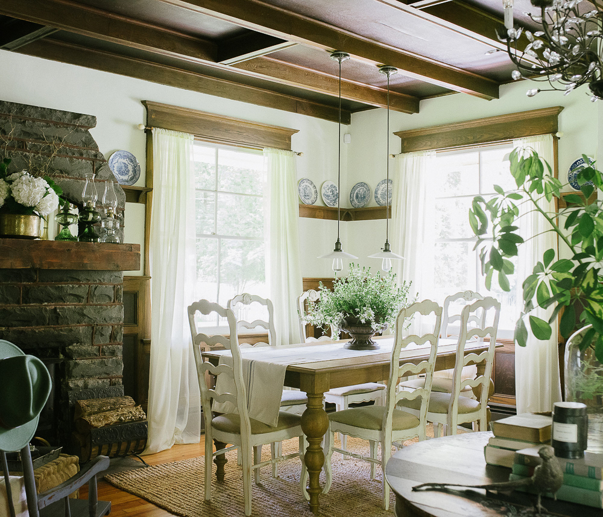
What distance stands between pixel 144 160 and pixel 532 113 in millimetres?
3213

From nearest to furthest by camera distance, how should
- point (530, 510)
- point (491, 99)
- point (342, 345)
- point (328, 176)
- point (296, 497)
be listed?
point (530, 510) → point (296, 497) → point (342, 345) → point (491, 99) → point (328, 176)

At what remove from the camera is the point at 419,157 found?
19.0 ft

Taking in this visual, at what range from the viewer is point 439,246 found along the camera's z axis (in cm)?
578

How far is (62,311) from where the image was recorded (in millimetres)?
3959

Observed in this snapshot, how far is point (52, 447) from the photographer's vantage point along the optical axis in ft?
9.00

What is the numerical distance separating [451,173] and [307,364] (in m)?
3.04

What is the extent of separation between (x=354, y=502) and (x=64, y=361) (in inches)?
80.2

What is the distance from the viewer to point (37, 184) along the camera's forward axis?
3.65m

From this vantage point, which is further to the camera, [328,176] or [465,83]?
[328,176]

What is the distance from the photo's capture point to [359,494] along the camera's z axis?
367 cm

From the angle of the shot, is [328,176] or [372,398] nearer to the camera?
[372,398]

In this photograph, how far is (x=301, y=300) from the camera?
4.96 meters

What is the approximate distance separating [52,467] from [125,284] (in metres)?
2.23

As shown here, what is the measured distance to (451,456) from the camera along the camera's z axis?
1.66m

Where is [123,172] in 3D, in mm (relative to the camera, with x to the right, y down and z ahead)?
(-1378, -665, 4738)

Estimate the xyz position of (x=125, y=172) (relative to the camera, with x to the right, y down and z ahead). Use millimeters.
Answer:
(-1368, -666, 4750)

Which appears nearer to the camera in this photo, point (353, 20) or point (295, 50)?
point (353, 20)

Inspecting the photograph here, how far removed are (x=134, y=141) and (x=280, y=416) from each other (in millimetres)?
2564

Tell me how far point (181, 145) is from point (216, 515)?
2.93 metres

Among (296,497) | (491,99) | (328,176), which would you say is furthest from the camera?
(328,176)

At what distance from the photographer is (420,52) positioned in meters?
4.44

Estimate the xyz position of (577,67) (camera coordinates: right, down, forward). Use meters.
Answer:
(0.99, -0.68, 2.18)
